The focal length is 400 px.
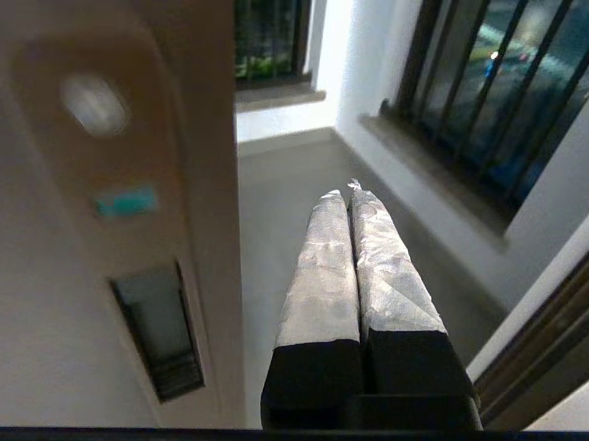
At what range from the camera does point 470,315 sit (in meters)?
1.425

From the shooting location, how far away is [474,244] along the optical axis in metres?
1.507

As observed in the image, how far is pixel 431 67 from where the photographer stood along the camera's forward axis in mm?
1652

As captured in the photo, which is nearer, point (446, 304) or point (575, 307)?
point (575, 307)

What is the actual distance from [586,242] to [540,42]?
97.3 cm

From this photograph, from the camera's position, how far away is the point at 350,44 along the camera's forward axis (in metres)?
1.937

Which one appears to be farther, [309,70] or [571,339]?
[309,70]

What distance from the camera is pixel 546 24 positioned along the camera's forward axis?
1.204 meters

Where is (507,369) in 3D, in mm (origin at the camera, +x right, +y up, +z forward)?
(411, -288, 747)

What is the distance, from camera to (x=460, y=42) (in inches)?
58.49

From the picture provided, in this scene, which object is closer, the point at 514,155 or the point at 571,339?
the point at 571,339

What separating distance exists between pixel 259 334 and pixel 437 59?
1.279m

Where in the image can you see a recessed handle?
[157,331]

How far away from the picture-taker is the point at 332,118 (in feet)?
7.169

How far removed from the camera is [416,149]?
173.3 cm

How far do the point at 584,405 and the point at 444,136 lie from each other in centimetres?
125.3

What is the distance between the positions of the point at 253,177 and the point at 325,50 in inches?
28.27

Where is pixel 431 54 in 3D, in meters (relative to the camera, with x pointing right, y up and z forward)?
(0.562, 0.683, 1.626)
